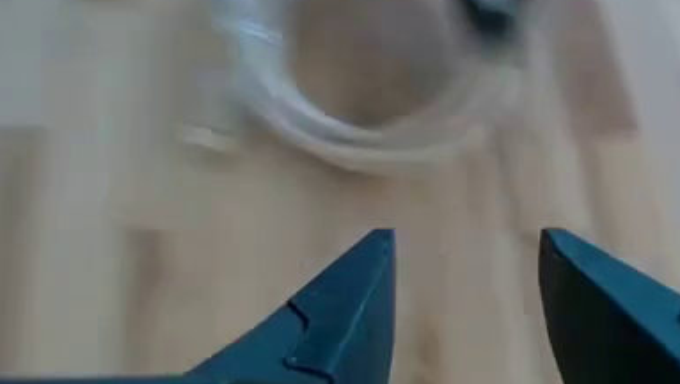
the spot at <542, 18> to the coil at <377, 89> dist:
11.3 centimeters
the spot at <487, 89> to the spot at <256, 162> dist:
13.0 centimeters
the spot at <261, 137> distance from lens:
30.2 centimeters
the coil at <377, 89> depth (from camera):
31.1 centimeters
depth to the spot at <542, 18>:
32.7 centimeters
